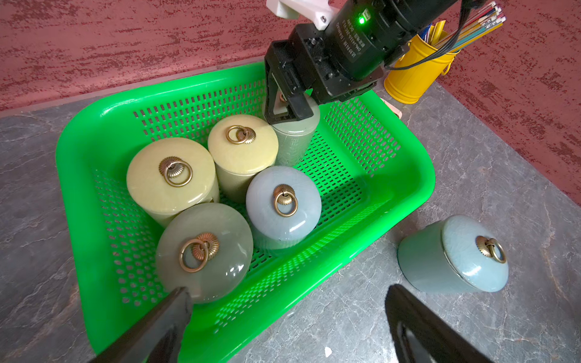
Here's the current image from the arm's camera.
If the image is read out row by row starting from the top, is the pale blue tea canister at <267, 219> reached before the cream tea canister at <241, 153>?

no

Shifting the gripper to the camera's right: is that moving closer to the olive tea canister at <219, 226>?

no

